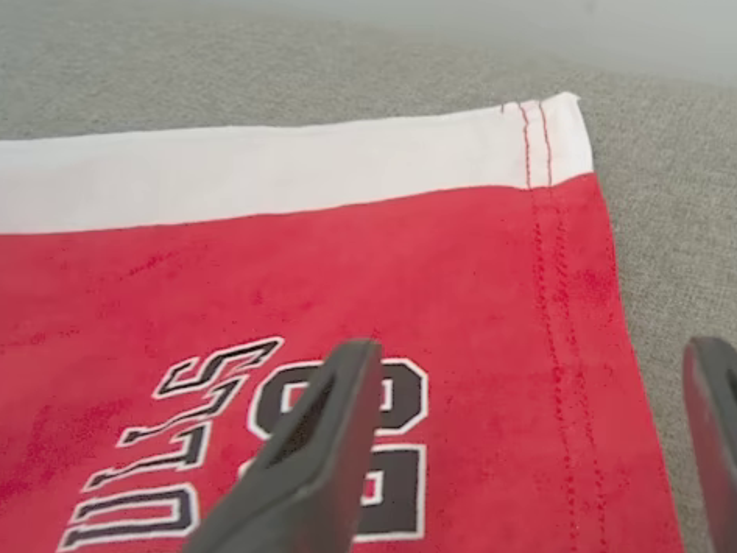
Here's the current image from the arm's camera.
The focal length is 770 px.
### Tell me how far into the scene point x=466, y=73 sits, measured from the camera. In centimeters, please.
Approximately 26.6 cm.

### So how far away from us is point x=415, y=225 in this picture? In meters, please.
I'd say 0.214 m.

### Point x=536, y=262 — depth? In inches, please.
The depth is 7.6 in.

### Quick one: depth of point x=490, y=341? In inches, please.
7.1 in.

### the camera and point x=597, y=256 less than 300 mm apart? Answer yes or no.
Yes

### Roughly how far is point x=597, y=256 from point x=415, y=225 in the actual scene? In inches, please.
That's roughly 2.0 in.

